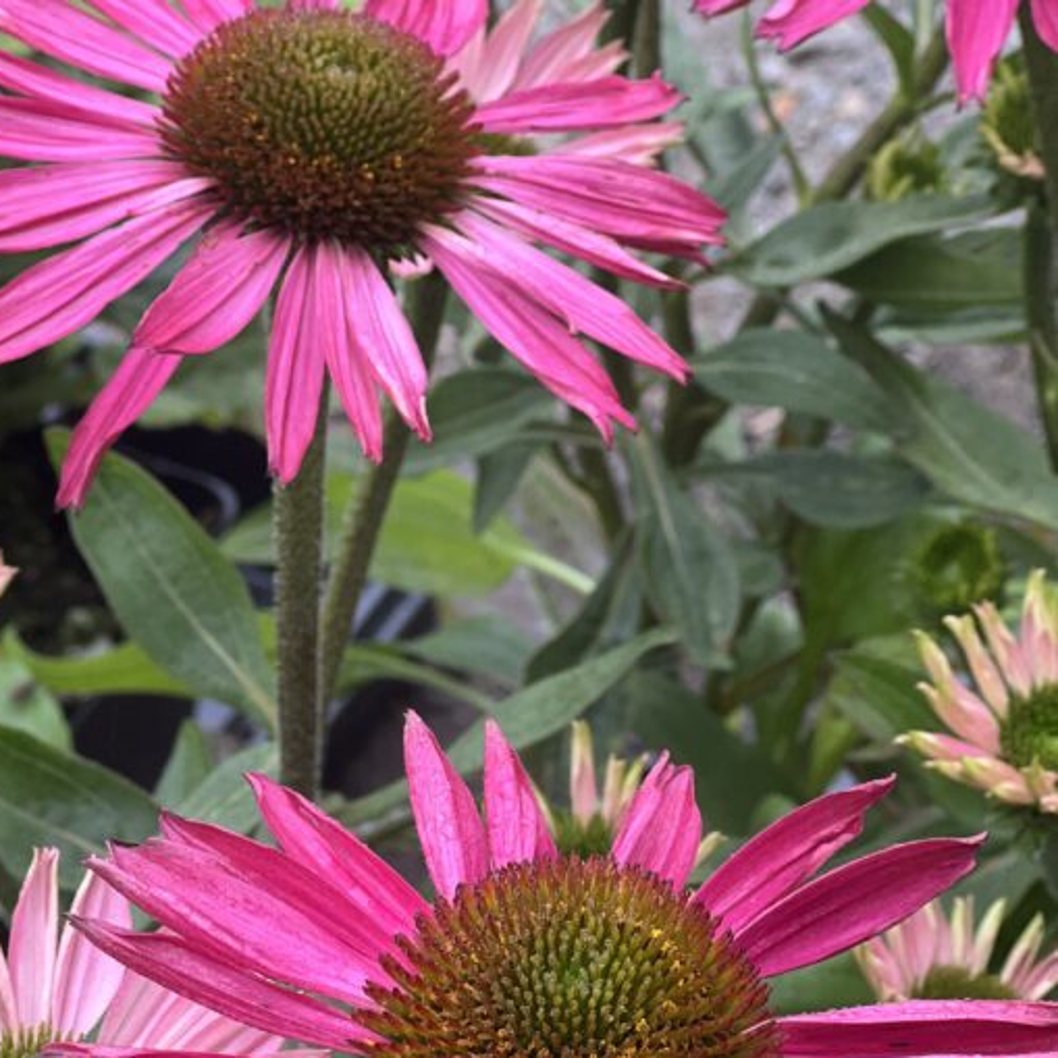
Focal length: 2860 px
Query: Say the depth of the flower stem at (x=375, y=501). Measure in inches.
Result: approximately 15.0 inches
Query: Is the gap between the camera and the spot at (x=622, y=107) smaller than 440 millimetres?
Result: yes
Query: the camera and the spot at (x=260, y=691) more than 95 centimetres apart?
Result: no
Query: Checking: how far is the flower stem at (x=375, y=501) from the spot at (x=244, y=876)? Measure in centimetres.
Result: approximately 12.6 centimetres
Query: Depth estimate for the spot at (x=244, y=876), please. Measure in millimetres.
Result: approximately 264 millimetres
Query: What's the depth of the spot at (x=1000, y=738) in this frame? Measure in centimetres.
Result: approximately 35.3 centimetres
